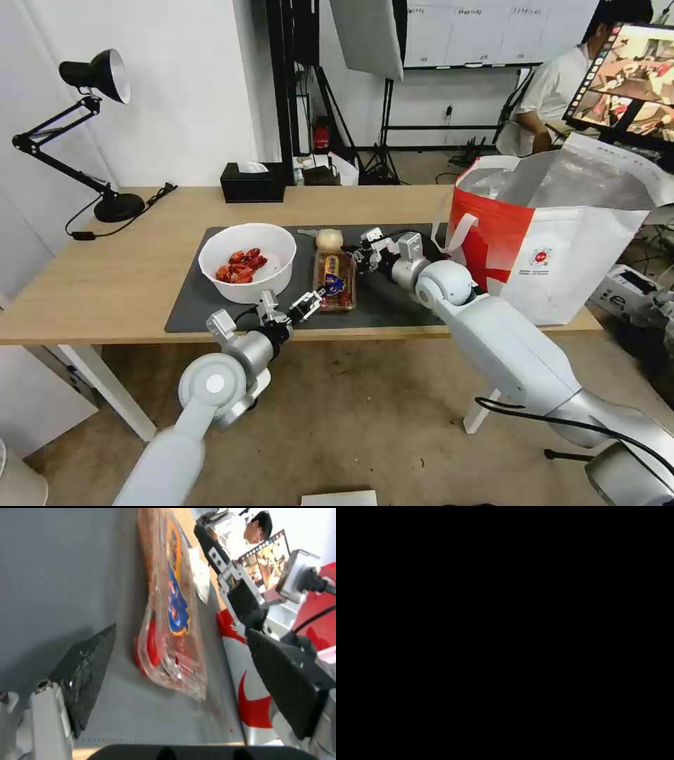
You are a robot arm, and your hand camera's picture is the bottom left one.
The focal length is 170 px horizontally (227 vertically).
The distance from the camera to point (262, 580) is 141.7 cm.
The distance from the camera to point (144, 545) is 21.7 cm.
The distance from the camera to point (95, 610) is 14.0 cm.
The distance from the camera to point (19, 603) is 9.6 cm.
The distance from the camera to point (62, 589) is 12.0 cm.
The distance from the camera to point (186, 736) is 20.0 cm.
